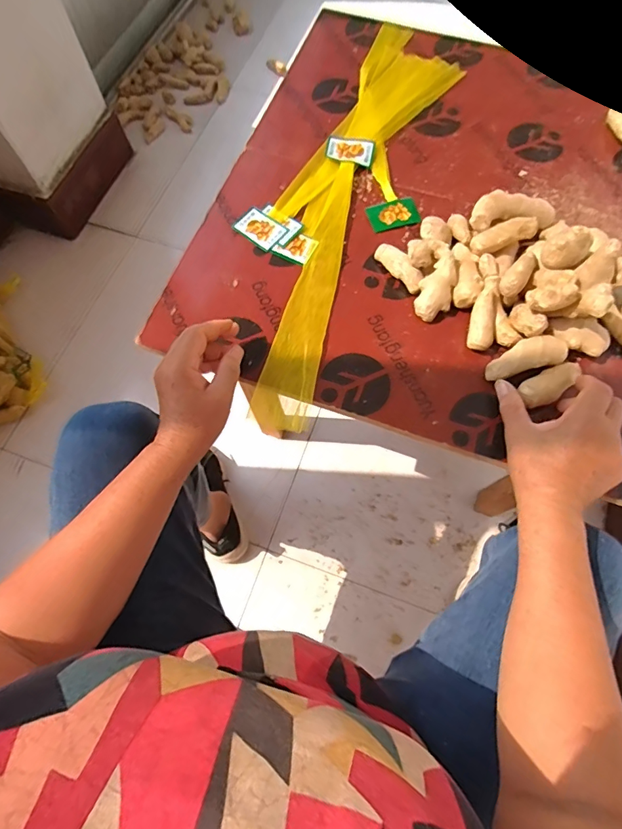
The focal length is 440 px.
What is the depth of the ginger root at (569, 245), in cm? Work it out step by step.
Edges: (540, 262), (592, 237)
True span: about 5.8 cm
Apparent span = sqrt((592 - 540)^2 + (262 - 237)^2) = 58 px
Distance = focal length * true span / apparent span = 440 * 5.8 / 58 = 44.0 cm
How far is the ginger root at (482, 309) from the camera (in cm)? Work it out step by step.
Edges: (488, 277), (479, 351)
True span: about 7.7 cm
Apparent span = sqrt((488 - 479)^2 + (351 - 277)^2) = 75 px
Distance = focal length * true span / apparent span = 440 * 7.7 / 75 = 45.2 cm
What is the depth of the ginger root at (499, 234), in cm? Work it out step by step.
Edges: (470, 248), (538, 221)
True span: about 7.8 cm
Apparent span = sqrt((538 - 470)^2 + (248 - 221)^2) = 73 px
Distance = focal length * true span / apparent span = 440 * 7.8 / 73 = 47.0 cm
